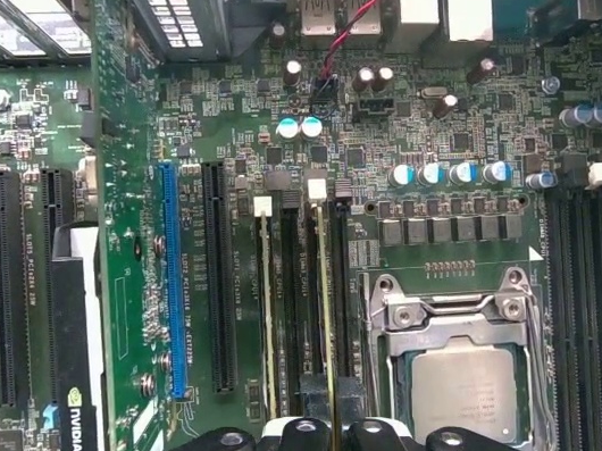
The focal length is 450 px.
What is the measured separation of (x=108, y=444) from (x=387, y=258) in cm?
12.0

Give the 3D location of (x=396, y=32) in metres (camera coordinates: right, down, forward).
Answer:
(0.036, -0.073, 0.168)

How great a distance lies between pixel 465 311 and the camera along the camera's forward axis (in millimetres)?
185

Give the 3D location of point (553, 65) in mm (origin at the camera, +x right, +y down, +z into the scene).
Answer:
(110, -70, 194)

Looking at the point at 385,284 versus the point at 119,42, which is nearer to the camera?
the point at 119,42

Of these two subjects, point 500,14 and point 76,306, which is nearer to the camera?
point 76,306

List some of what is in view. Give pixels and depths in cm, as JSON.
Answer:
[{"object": "CPU socket", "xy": [462, 381], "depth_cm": 18.2}, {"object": "black card", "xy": [77, 355], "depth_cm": 11.1}, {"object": "white latch", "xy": [317, 185], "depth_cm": 16.6}]

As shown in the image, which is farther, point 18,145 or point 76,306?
point 18,145

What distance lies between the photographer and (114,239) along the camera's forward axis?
0.380ft

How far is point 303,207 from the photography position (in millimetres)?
176

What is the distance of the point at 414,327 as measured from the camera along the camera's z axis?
0.603 ft

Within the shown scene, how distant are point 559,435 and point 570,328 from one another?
4.6cm

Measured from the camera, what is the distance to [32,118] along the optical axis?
17.8 centimetres

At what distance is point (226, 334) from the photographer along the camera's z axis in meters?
0.175

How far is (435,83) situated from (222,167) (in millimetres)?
96

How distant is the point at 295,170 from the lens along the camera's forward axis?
18.5 centimetres

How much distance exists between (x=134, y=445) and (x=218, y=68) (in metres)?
0.139

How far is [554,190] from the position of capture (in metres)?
0.186
